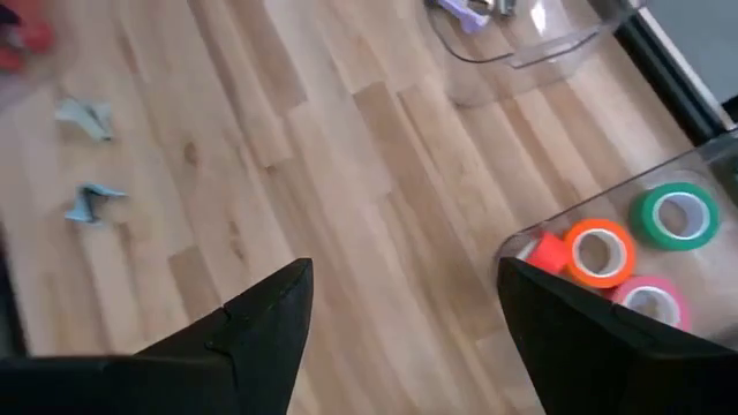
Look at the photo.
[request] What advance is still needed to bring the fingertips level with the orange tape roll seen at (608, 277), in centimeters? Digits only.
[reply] 18.7
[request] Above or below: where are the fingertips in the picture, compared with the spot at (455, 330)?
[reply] above
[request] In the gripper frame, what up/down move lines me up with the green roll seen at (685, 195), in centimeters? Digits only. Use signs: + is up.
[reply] -4.9
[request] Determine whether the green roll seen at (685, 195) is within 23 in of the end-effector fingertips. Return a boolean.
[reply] true
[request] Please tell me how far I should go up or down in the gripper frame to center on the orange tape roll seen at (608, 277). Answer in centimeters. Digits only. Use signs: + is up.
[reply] -11.5
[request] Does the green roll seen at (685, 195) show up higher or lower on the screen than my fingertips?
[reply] higher
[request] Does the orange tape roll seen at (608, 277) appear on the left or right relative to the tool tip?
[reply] right
